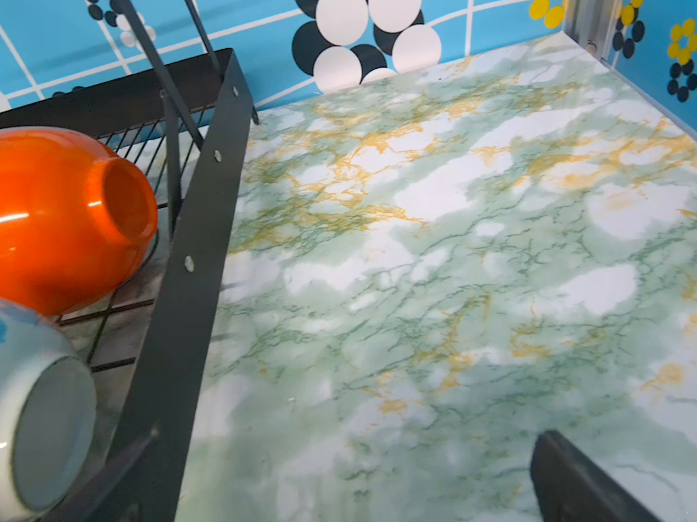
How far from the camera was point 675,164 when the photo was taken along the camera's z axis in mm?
241

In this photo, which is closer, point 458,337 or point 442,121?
point 458,337

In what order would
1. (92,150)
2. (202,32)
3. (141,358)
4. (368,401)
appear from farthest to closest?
(202,32), (92,150), (368,401), (141,358)

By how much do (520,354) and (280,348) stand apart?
123 mm

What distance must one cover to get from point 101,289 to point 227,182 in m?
0.100

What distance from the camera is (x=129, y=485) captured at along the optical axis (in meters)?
0.093

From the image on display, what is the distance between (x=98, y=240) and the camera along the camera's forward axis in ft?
0.685

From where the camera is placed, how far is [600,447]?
0.160m

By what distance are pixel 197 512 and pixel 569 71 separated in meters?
0.398

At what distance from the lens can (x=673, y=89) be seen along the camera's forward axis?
1.083 feet

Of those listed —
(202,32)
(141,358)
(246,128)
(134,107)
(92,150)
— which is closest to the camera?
(141,358)

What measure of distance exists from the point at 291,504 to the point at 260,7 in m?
0.408

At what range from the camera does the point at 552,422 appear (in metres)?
0.169

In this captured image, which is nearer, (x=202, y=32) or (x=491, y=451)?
(x=491, y=451)

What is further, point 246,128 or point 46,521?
point 246,128

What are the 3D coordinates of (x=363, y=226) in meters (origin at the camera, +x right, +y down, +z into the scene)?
(0.010, -0.023, 0.259)

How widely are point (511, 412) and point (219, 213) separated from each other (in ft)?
0.622

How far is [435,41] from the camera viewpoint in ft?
1.351

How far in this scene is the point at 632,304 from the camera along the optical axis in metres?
0.192

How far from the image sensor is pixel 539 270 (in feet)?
0.697

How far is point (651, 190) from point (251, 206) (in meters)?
0.264

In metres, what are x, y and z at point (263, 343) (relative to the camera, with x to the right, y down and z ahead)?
(-0.048, 0.043, 0.219)

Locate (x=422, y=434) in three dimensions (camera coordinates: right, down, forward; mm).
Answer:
(33, 71, 175)
